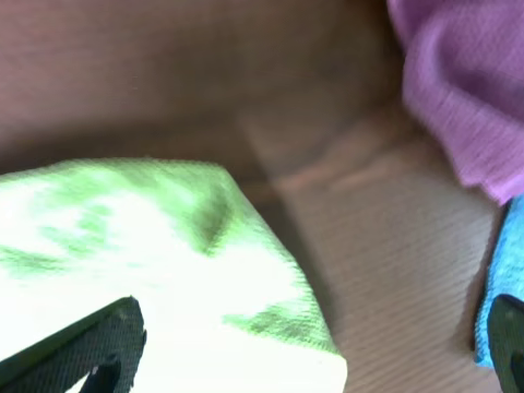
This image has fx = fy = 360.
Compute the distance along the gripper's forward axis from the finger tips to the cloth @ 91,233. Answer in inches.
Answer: Roughly 1.7 inches ahead of the tips.
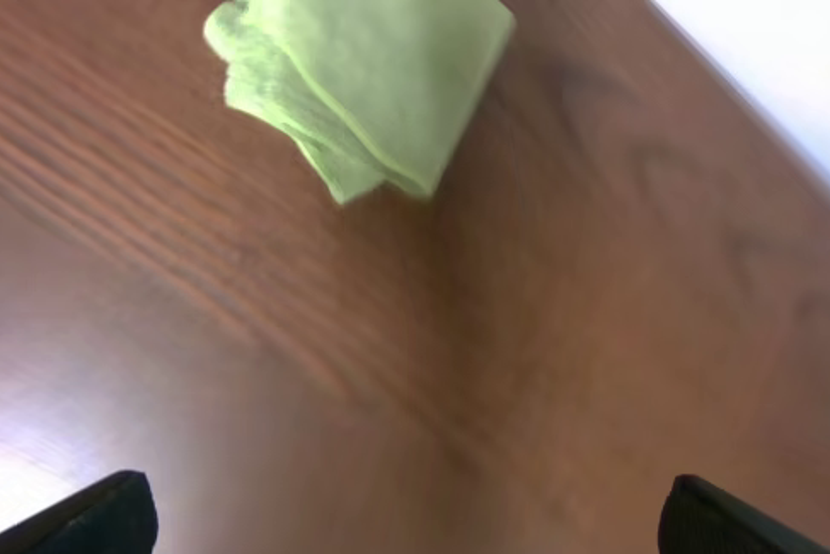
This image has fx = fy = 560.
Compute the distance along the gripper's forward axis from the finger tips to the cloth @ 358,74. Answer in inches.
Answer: Roughly 9.3 inches ahead of the tips.
